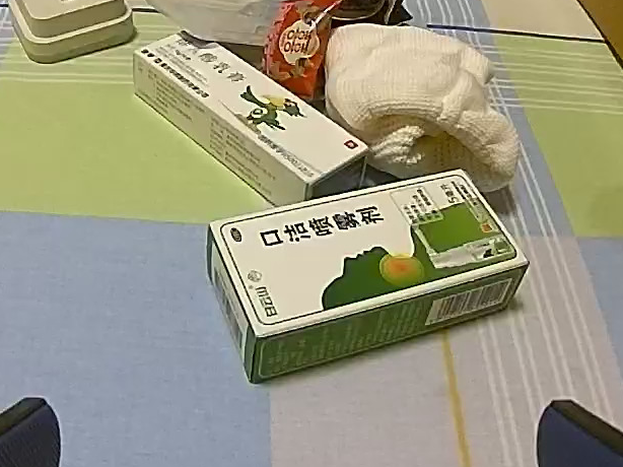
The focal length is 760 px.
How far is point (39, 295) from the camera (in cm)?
29.7
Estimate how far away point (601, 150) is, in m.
0.400
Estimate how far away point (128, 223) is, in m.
0.329
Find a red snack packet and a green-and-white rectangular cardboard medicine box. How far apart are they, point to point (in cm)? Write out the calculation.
Red snack packet: pixel (294, 48), depth ≈ 37.1 cm
Green-and-white rectangular cardboard medicine box: pixel (317, 281), depth ≈ 27.7 cm
Offset in the image plane ≈ 10.8 cm
Depth offset = 37.1 − 27.7 = 9.4 cm
Distance = √(offset in the image plane² + depth offset²) = √(10.8² + 9.4²) = 14.3 cm
